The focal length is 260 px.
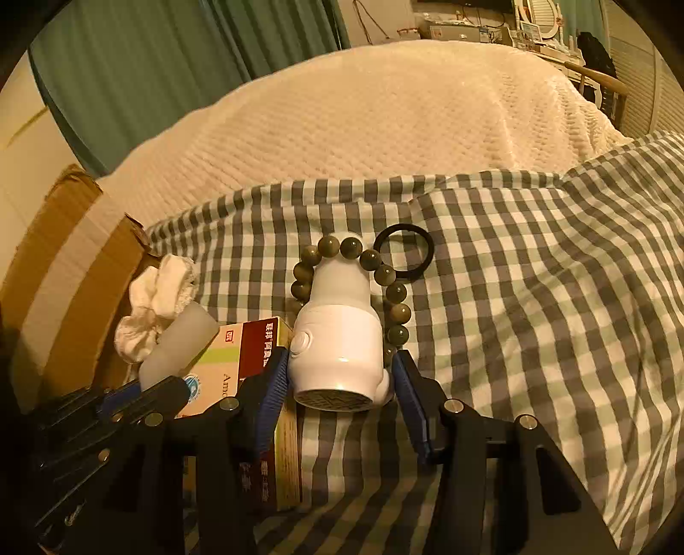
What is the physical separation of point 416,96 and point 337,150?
0.115m

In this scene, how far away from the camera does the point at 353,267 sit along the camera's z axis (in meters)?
0.131

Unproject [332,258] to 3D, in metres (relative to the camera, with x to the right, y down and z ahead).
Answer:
(-0.004, -0.014, 0.134)

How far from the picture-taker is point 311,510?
0.094 meters

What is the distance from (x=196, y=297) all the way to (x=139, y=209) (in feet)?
0.730

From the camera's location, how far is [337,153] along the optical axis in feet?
0.682

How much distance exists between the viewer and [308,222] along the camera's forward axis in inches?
7.16

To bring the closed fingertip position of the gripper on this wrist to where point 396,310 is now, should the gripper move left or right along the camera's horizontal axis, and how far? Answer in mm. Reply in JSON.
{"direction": "right", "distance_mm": 27}

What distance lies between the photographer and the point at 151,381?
0.366 ft

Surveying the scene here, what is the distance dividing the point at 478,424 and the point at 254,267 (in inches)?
6.54

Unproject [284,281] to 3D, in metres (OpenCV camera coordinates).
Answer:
(-0.037, -0.004, 0.173)

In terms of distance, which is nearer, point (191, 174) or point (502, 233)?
point (502, 233)

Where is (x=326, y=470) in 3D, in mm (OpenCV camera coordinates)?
(-7, 91, 108)

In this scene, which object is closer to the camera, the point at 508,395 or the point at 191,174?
the point at 508,395

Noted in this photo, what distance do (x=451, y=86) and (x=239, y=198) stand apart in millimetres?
261

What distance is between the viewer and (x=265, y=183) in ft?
0.700

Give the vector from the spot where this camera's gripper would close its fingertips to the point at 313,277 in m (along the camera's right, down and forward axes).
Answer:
(-0.015, -0.041, 0.006)

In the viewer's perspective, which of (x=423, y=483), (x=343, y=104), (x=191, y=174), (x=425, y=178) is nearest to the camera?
(x=423, y=483)

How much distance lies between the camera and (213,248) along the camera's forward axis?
197mm

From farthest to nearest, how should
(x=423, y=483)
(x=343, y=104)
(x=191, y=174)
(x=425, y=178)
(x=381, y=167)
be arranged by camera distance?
1. (x=191, y=174)
2. (x=343, y=104)
3. (x=381, y=167)
4. (x=425, y=178)
5. (x=423, y=483)

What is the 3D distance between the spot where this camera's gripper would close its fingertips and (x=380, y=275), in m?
0.047

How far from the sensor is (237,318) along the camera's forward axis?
16.8cm

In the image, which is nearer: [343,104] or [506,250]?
[506,250]

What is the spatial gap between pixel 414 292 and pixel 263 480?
0.128m

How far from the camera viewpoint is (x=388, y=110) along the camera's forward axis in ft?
0.705

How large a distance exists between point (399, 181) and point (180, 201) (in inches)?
9.24

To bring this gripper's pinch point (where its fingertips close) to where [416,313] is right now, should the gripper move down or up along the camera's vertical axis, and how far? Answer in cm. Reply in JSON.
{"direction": "up", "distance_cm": 2.1}
